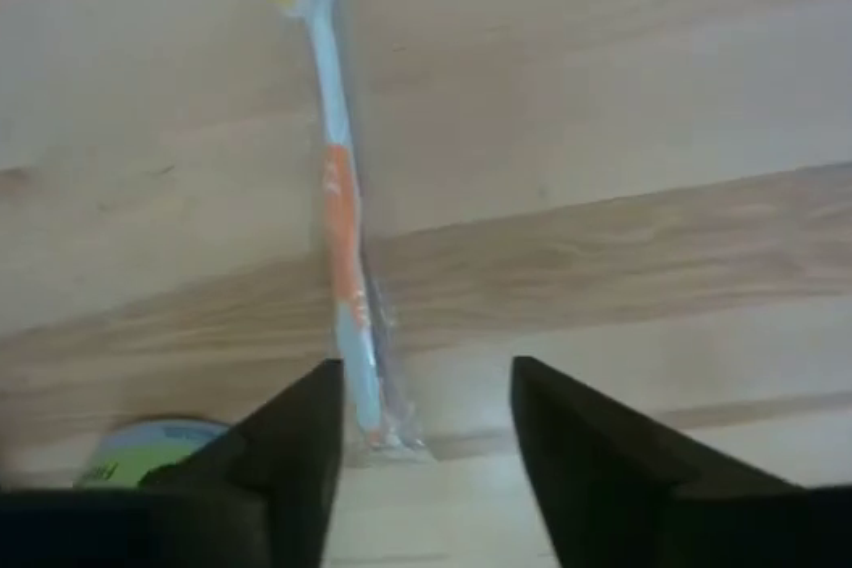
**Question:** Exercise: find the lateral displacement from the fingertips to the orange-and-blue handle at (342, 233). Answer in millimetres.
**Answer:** left 24

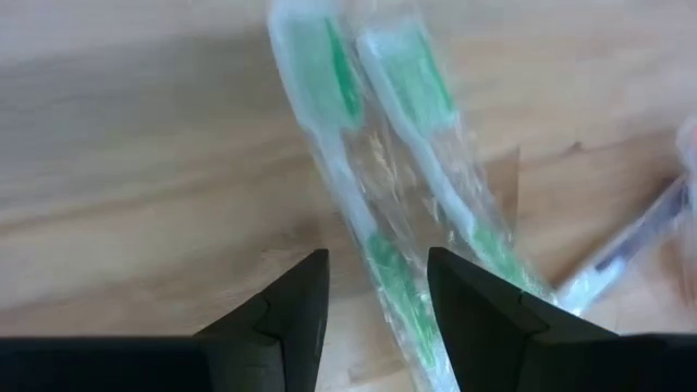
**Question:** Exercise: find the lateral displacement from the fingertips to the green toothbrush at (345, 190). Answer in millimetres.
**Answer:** left 12

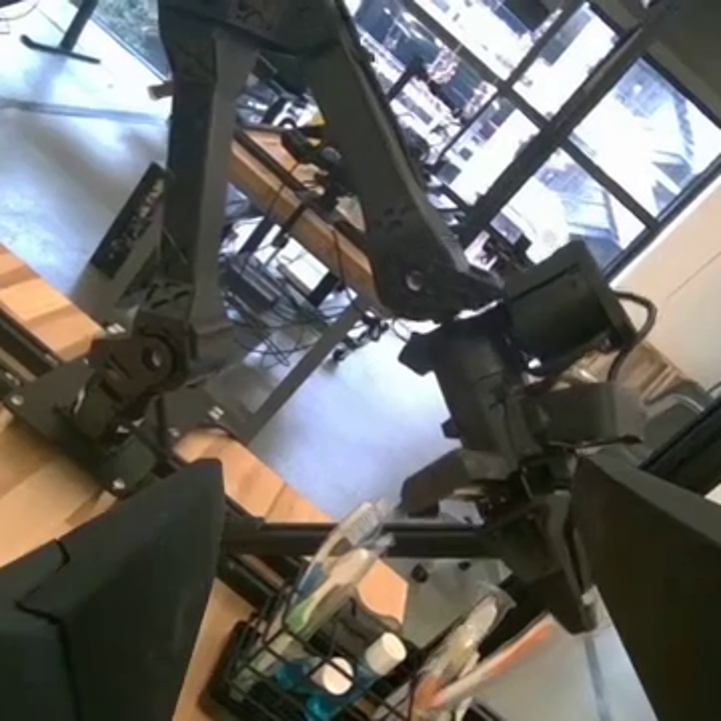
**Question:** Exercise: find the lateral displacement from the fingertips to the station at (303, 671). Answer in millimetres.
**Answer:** left 42

